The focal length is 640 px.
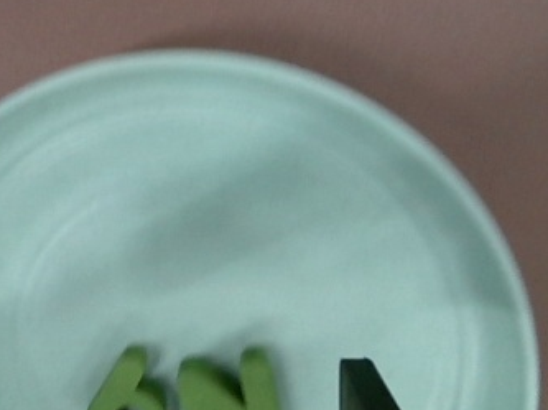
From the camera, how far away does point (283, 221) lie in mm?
202

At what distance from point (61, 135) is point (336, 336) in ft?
0.352

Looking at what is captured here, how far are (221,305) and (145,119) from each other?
6.5cm

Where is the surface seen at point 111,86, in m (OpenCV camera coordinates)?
(-0.046, -0.033, 0.175)

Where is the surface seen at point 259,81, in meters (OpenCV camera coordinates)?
(-0.004, -0.034, 0.174)

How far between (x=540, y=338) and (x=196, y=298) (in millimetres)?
111

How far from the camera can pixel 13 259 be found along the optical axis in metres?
0.202

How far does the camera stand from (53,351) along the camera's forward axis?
0.213 m

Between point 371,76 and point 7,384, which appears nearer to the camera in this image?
point 371,76

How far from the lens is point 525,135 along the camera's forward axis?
20.1cm

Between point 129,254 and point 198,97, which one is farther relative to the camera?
point 129,254

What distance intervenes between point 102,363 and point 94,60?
3.97 inches

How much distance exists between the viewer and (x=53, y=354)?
8.40 inches

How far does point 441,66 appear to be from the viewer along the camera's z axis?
0.194 metres

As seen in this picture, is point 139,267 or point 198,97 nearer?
point 198,97

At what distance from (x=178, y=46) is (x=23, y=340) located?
0.111 m

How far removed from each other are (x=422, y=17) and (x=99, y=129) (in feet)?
0.334

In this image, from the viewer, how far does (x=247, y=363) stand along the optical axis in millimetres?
206

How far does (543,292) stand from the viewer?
215mm

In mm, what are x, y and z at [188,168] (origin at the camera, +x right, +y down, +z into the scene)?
(-27, -11, 196)

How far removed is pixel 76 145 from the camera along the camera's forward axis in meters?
0.190
